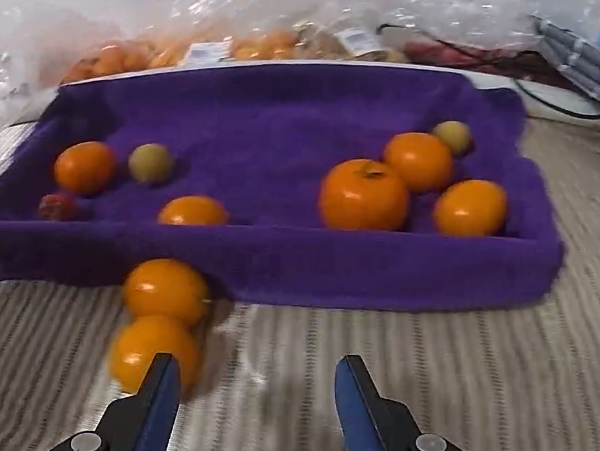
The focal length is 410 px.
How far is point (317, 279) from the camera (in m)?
0.175
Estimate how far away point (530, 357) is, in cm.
14.9
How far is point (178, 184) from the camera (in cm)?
25.8
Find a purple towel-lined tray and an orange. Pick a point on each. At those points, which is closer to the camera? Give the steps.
Purple towel-lined tray: pixel (253, 137), depth: about 29.0 cm
Orange: pixel (361, 195), depth: about 18.3 cm
Comparison: 18.3 < 29.0
Closer: orange
